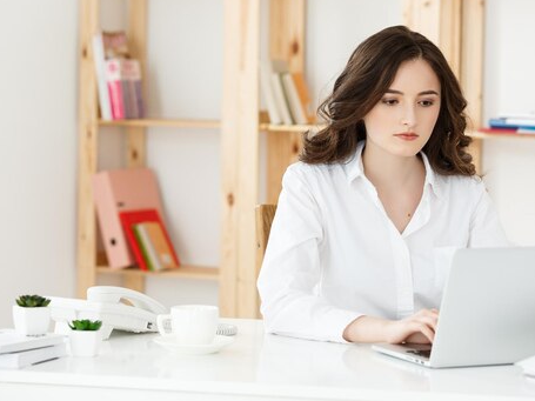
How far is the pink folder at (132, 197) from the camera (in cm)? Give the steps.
Edge pixels: (127, 168), (127, 267)
Physical size ≈ 38.2 cm
Apparent size = 267 − 168 = 99 px
Focal length ≈ 1180 px
Distance = focal length × physical size / apparent size = 1180 × 38.2 / 99 = 455.3 cm
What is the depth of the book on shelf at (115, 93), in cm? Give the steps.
Edge pixels: (113, 58), (118, 120)
Physical size ≈ 23.6 cm
Apparent size = √((118 − 113)² + (120 − 58)²) = 62 px
Distance = focal length × physical size / apparent size = 1180 × 23.6 / 62 = 449.2 cm
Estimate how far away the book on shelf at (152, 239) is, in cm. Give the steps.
Edge pixels: (136, 209), (160, 270)
Physical size ≈ 25.5 cm
Apparent size = √((160 − 136)² + (270 − 209)²) = 66 px
Distance = focal length × physical size / apparent size = 1180 × 25.5 / 66 = 455.9 cm
